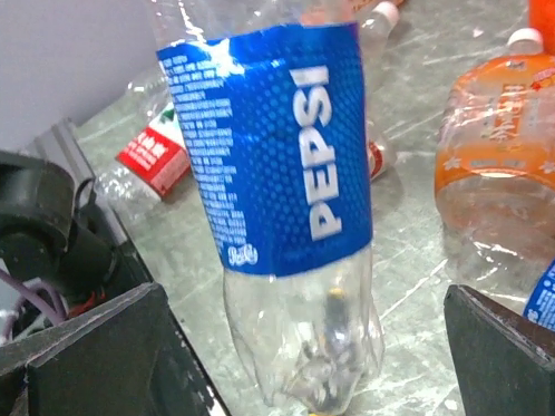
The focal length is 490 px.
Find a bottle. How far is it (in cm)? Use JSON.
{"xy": [264, 77], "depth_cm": 13.8}
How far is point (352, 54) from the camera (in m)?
0.151
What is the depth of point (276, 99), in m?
0.141
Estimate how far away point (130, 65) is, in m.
0.675
